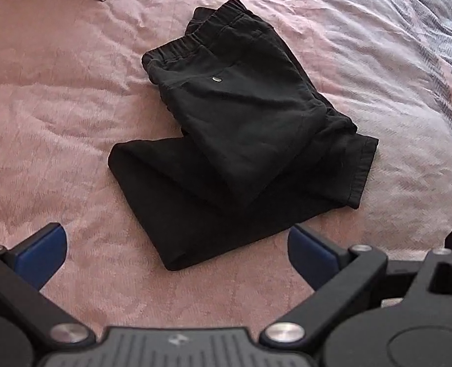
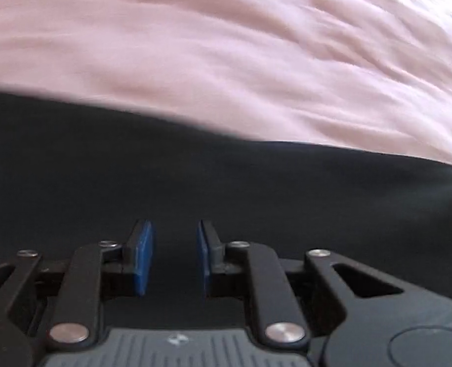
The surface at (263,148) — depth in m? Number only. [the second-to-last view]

0.467

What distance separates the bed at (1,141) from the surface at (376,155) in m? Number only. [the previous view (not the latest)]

0.594

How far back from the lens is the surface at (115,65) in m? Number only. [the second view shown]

0.273

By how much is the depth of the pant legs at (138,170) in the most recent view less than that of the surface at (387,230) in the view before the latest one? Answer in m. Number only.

0.277

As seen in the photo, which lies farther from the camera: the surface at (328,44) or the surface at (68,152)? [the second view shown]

surface at (328,44)

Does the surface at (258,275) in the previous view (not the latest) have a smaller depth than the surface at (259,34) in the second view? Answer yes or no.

no

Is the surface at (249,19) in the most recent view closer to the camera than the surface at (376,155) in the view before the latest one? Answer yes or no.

yes

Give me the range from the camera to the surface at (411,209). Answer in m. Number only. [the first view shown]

0.519

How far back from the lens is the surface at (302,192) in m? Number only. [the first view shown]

0.486

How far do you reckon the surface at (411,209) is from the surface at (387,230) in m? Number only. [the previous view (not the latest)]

0.060

